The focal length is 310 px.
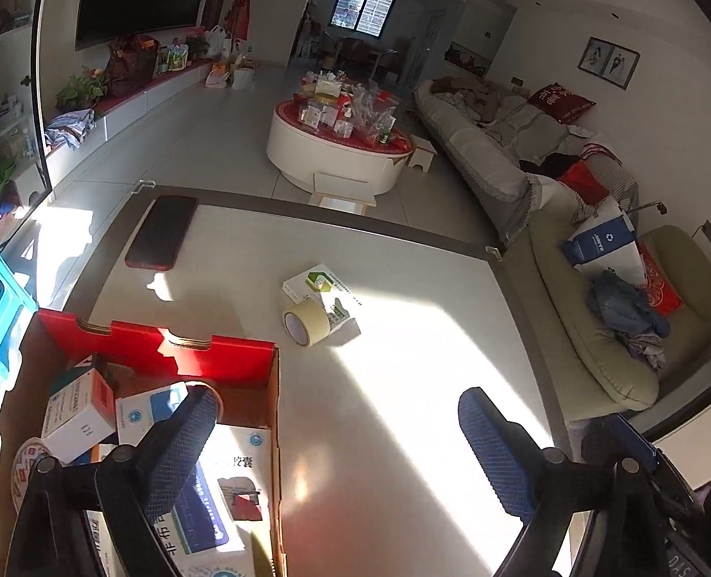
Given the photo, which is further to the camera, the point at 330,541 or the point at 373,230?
the point at 373,230

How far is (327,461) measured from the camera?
0.259 metres

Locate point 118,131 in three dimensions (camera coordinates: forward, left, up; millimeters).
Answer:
(1287, 1403, 978)

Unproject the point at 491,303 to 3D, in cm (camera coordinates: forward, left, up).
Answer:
(50.4, -23.8, -2.4)

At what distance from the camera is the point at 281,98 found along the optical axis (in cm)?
242.8

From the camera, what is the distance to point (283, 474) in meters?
0.239

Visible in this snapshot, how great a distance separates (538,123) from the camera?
6.323ft

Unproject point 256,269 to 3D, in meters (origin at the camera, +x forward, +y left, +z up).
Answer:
(0.390, 0.128, 0.026)

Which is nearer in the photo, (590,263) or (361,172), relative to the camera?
(590,263)

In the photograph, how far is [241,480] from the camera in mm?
174

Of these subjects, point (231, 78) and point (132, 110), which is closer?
point (132, 110)

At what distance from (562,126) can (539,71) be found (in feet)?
3.437

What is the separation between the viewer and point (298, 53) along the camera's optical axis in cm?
385.6

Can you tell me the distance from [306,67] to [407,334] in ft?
16.082

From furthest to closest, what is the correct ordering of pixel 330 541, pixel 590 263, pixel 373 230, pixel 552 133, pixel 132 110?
pixel 552 133 → pixel 132 110 → pixel 590 263 → pixel 373 230 → pixel 330 541

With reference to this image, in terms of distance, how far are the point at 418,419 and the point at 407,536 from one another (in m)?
0.132

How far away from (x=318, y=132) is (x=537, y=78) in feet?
8.451

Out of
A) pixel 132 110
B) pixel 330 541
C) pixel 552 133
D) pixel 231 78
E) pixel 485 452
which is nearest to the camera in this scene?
pixel 485 452

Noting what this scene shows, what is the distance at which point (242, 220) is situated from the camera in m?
0.443

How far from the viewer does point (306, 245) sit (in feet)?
1.487

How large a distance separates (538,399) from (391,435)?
0.258m

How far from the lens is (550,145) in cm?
177.7

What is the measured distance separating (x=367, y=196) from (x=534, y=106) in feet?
6.752
